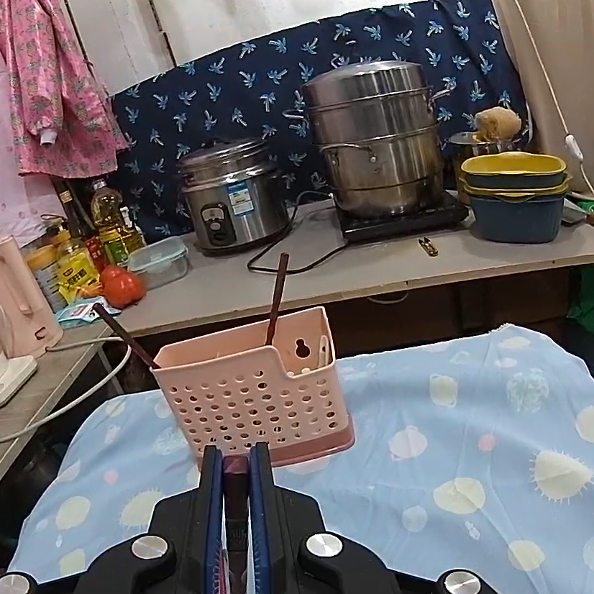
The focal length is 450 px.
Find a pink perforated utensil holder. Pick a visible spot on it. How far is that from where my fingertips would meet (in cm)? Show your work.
Where the fingertips would meet: at (241, 473), depth ≈ 12.9 cm
Pink perforated utensil holder: at (236, 390), depth ≈ 44.9 cm
Forward = object depth − fingertip depth = 44.9 − 12.9 = 32.0 cm
Right of the fingertips ≈ -0.3 cm
Down from the fingertips ≈ 0.4 cm
Total distance = √(forward² + right² + down²) = √(32.0² + (-0.3)² + 0.4²) = 32.0 cm
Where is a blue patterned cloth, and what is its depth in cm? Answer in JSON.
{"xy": [236, 92], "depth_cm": 110.4}
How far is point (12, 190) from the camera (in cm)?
112.2
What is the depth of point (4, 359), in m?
0.768
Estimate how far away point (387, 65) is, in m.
0.708
